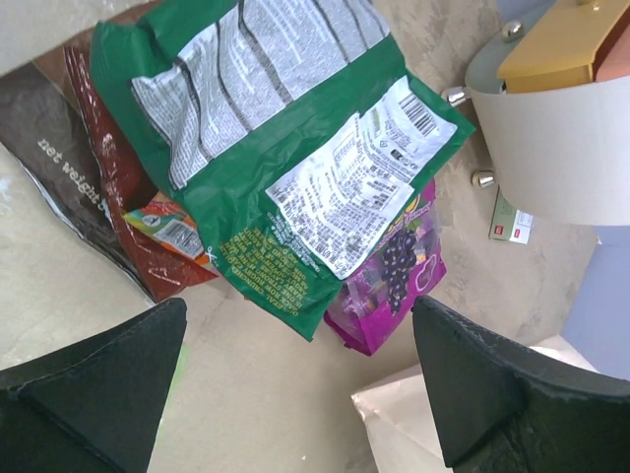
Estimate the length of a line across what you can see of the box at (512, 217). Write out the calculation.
Actual size ≈ 5.9 cm
Edges: (494, 214), (532, 221)
Apparent size = √((532 − 494)² + (221 − 214)²) = 39 px
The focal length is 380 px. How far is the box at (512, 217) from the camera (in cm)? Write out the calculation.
Depth = focal length × actual size ÷ apparent size = 380 × 5.9 ÷ 39 = 57.5 cm
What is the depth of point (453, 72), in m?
0.466
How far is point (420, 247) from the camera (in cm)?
36.3
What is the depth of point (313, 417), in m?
0.420
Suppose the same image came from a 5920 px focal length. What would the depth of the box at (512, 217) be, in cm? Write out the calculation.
Depth = focal length × actual size ÷ apparent size = 5920 × 5.9 ÷ 39 = 895.6 cm
